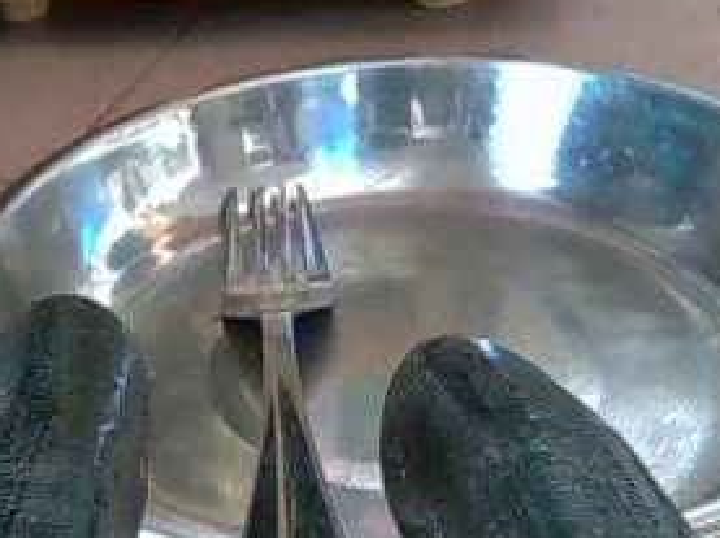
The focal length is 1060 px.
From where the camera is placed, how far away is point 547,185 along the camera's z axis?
0.790 ft

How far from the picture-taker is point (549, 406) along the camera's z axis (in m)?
0.085

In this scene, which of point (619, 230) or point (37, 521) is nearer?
point (37, 521)

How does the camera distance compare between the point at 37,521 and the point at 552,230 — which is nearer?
the point at 37,521

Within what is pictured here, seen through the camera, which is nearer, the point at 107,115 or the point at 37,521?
the point at 37,521

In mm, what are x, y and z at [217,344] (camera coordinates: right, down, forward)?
(-30, 16, 214)

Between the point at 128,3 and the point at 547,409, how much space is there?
0.340m

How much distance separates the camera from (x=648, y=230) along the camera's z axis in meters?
0.226

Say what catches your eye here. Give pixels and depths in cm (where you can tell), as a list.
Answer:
- shallow metal bowl [666, 248]: 22.3 cm
- fork [279, 469]

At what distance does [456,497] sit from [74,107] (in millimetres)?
266

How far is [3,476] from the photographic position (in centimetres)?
6.6

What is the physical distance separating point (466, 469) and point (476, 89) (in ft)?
0.569

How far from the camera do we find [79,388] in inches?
3.12

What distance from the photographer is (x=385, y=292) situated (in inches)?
8.94

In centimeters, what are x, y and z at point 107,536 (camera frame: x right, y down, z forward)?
(-1.7, 1.8, 6.8)

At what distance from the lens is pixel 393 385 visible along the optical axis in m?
0.103

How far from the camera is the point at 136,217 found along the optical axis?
0.228 metres

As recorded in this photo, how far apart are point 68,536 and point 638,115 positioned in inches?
7.56
